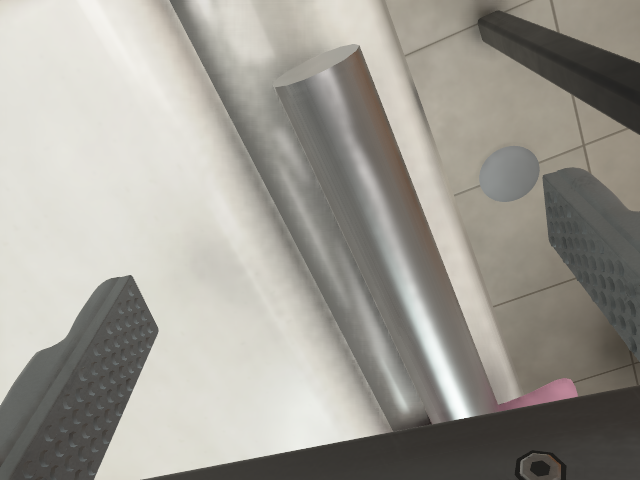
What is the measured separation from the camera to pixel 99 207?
0.194 m

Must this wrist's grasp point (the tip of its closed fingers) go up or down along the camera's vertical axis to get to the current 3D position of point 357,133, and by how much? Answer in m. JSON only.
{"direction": "up", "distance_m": 0.040}

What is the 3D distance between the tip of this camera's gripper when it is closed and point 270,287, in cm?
6.5

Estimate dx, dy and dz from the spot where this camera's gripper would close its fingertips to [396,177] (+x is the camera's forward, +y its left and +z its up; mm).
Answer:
(46, -22, 27)

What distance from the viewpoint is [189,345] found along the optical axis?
0.728ft

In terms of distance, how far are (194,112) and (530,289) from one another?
3.951 feet

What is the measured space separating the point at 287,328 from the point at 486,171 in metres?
0.988

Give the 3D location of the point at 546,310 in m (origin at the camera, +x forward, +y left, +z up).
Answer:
(1.292, -0.517, -0.161)

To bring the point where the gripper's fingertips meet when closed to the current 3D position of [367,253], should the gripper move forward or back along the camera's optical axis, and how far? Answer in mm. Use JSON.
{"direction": "forward", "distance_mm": 57}

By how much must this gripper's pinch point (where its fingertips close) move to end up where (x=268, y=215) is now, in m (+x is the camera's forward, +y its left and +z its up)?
(0.056, 0.023, 0.014)

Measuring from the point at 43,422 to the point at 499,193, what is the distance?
3.719ft

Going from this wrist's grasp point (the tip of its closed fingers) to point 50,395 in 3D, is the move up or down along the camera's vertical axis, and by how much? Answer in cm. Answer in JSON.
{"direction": "down", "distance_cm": 2.6}

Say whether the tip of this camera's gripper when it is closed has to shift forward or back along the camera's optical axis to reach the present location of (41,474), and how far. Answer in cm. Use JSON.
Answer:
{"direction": "back", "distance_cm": 4.9}

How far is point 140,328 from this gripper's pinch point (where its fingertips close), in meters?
0.056

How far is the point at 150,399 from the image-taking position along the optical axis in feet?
0.771

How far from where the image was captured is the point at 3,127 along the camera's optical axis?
0.593 ft

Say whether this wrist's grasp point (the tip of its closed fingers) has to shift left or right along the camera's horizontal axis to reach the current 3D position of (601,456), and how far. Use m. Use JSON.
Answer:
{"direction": "right", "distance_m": 0.023}

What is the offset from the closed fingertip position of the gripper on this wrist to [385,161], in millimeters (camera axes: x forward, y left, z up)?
(41, -18, 32)

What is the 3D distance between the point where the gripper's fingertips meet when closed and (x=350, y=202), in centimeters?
5.0

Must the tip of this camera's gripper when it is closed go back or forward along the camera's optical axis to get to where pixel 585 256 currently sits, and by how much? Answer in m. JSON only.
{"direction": "back", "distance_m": 0.031}
